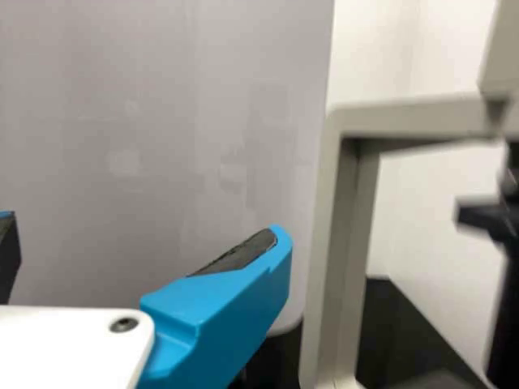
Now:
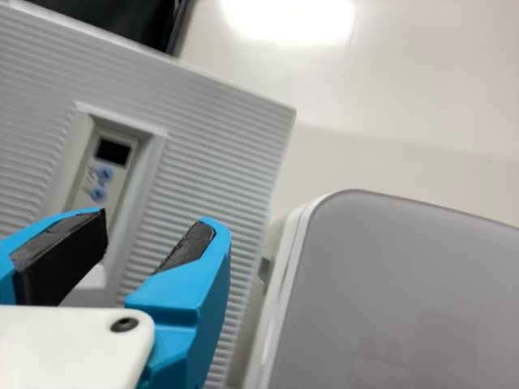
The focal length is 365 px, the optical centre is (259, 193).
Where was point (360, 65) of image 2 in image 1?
out of view
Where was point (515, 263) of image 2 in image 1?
out of view
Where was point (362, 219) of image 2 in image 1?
out of view
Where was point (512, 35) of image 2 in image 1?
out of view
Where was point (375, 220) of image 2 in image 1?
out of view
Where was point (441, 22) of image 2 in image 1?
out of view
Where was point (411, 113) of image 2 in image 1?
out of view
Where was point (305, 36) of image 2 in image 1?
out of view
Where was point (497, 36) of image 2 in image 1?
out of view
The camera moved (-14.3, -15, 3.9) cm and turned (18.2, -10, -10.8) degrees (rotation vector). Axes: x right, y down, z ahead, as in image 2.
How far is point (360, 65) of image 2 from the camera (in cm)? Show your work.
Same point in image 1: out of view, so can't triangulate
Depth: about 47.7 cm
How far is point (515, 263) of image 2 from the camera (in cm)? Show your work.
Same point in image 1: out of view, so can't triangulate
Depth: about 31.6 cm
